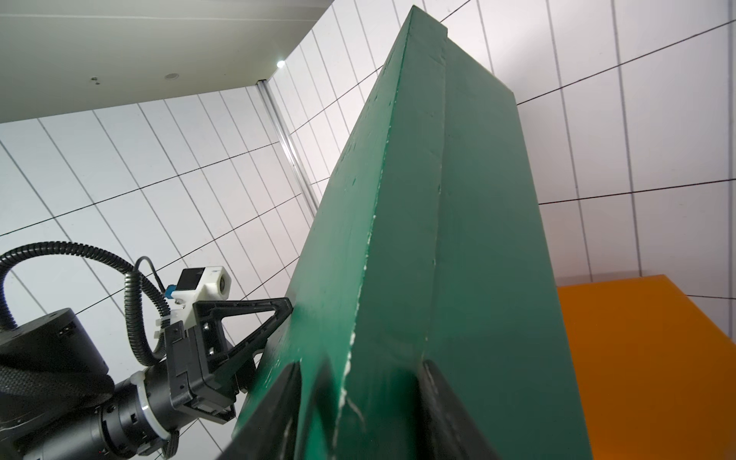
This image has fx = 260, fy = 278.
**Question:** What's the difference between how far the surface at (84, 240) is and how far the surface at (61, 407) is from the camera? No need to be exact.
**Answer:** 31 centimeters

**Question:** What is the depth value of the surface at (150, 188)? No need to be exact.
**Answer:** 57 centimeters

**Question:** Kindly provide the distance between the surface at (84, 240) and the surface at (183, 145). No need to be exact.
**Answer:** 27 centimeters

**Question:** Of the surface at (183, 145) and the surface at (280, 429), which lies nearer to the camera?
**Answer:** the surface at (280, 429)

**Question:** What distance is the surface at (640, 181) from the camera at? No need to be exact.
**Answer:** 35 centimeters

